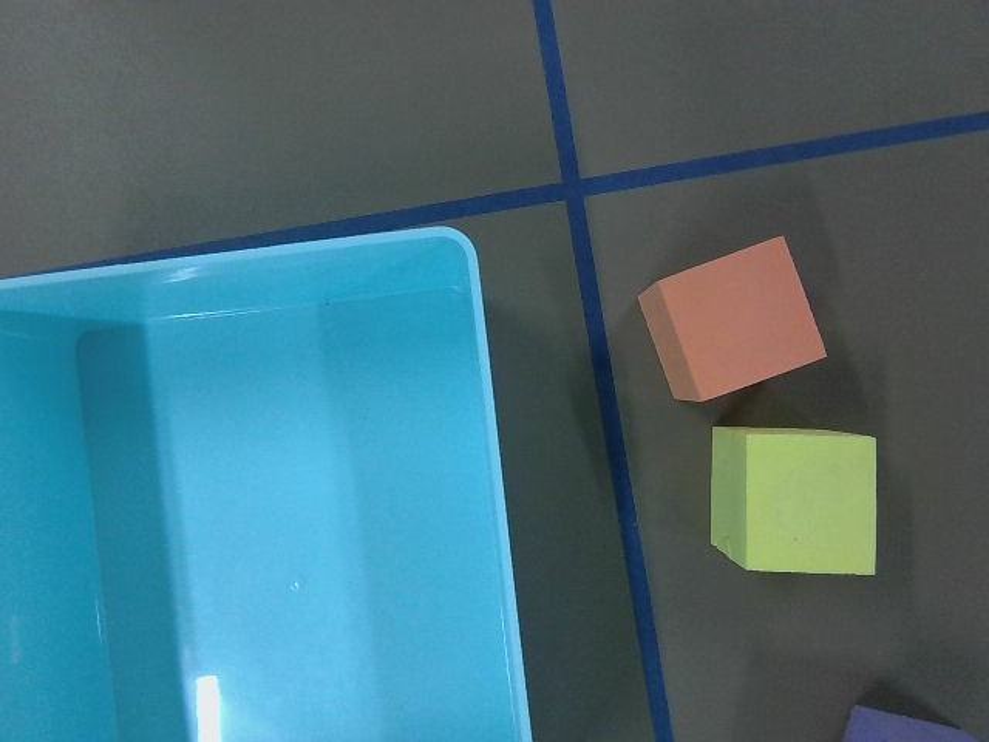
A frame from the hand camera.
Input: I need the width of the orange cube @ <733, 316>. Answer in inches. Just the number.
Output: 3.0
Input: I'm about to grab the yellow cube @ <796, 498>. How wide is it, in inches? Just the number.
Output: 3.2
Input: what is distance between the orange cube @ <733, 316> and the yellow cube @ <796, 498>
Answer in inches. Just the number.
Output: 3.5
